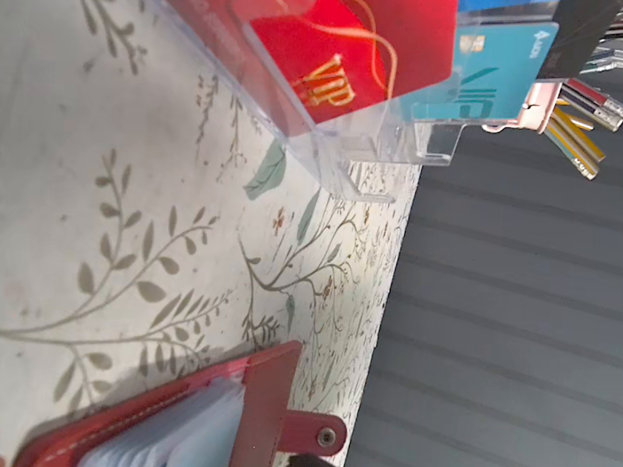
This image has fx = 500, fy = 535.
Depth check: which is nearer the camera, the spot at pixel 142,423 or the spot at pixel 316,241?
the spot at pixel 142,423
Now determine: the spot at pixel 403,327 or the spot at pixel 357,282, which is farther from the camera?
the spot at pixel 403,327
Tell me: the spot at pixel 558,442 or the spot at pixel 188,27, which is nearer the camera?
the spot at pixel 188,27
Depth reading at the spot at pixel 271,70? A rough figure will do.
12 centimeters
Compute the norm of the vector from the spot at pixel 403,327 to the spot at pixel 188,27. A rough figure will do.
69 centimeters
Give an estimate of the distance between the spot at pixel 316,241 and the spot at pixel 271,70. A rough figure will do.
14 centimeters
